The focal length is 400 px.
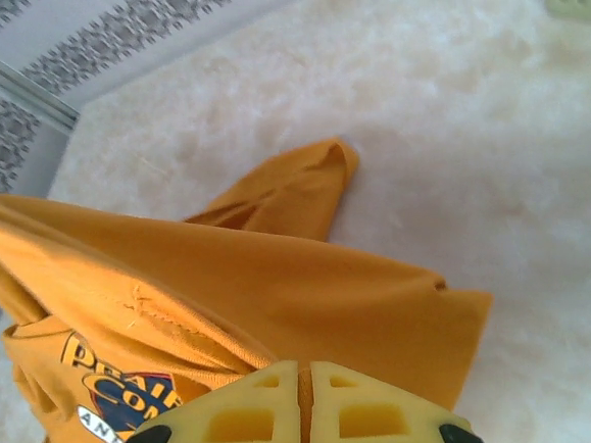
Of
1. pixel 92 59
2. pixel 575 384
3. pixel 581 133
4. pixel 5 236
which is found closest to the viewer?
pixel 5 236

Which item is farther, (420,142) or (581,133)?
(420,142)

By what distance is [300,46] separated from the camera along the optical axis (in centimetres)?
48.5

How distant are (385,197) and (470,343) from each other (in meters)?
0.136

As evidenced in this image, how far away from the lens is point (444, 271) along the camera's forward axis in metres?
0.286

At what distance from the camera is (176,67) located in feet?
2.096

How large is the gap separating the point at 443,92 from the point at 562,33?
9.5 cm

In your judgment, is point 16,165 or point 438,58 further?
point 16,165

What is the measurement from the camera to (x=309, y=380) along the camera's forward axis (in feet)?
0.261

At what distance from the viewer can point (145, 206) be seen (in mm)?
526

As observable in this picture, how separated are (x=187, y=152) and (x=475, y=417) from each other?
43.3 cm

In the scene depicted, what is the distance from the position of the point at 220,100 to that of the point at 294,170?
0.205m

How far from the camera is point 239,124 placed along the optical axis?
0.488 metres

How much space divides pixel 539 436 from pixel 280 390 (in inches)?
8.68

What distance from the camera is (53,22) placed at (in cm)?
62.4

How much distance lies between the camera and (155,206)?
514 mm

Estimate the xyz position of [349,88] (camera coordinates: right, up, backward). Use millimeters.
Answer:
(55, 136, -413)

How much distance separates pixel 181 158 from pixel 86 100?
393mm

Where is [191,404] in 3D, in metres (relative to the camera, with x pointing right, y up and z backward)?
(-0.018, -0.032, -0.070)

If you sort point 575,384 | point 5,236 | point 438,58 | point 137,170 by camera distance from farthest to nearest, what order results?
point 137,170 > point 438,58 > point 575,384 > point 5,236

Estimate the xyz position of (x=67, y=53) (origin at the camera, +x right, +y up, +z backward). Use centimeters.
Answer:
(-38.2, 28.1, -67.6)

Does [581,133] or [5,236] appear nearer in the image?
[5,236]

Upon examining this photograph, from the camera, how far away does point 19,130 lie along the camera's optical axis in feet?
2.467
